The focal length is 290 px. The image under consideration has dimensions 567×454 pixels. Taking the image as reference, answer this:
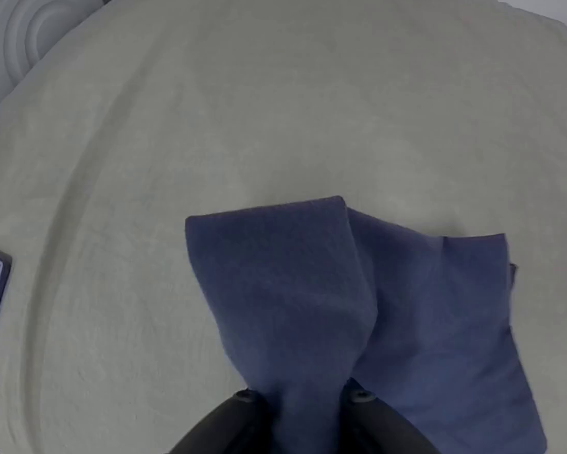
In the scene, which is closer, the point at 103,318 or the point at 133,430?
the point at 133,430

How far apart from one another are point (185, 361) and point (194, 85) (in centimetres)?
29.1

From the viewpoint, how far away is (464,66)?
312mm

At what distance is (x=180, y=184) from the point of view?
248mm

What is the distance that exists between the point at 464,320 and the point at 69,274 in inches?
12.84

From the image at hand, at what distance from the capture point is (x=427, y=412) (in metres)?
0.151

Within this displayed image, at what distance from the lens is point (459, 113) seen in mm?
269

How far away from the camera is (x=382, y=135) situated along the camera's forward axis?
25.7 centimetres

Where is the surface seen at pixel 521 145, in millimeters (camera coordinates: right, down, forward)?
(263, -99, 247)

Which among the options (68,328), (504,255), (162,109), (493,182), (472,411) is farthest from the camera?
(162,109)

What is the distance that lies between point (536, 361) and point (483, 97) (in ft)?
0.990

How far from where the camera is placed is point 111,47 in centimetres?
40.6

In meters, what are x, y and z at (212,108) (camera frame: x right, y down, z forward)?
(-0.076, -0.125, 0.288)

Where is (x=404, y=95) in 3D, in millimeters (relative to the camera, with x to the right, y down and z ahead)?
(129, -146, 282)

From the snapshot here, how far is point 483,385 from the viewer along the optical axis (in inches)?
5.95

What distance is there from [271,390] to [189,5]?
643mm

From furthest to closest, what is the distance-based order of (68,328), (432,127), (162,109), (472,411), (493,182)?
(162,109)
(432,127)
(493,182)
(68,328)
(472,411)

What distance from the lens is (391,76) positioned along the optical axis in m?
0.298

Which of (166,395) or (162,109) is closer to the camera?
(166,395)

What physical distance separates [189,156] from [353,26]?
31.6cm

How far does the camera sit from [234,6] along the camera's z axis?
1.397ft

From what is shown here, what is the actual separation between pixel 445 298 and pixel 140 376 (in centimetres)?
22.5
